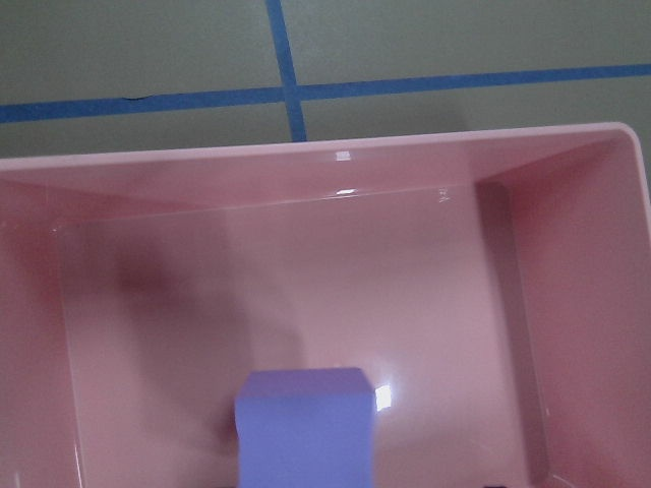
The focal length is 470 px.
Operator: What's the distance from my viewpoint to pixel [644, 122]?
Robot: Roughly 399 millimeters
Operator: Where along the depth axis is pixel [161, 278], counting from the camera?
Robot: Roughly 276 millimeters
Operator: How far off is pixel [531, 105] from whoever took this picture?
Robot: Roughly 367 millimeters
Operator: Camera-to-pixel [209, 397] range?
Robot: Roughly 279 millimeters
